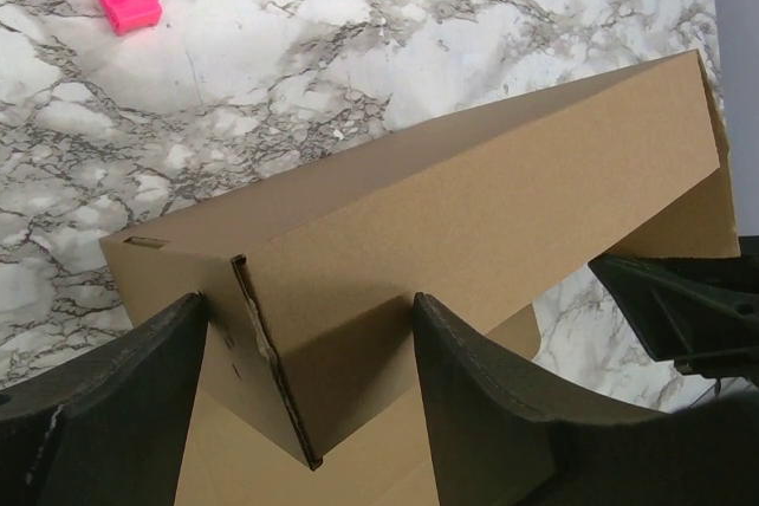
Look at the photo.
Question: Is the gripper situated to the left of the cardboard at (465, 209)?
Answer: Yes

Question: What direction should the gripper shift laterally to get closer to the pink block at (130, 2)?
Answer: Left

Question: Would you say the cardboard at (465, 209) is closer to the viewer than the pink block at (130, 2), or farther from the viewer?
Answer: Closer

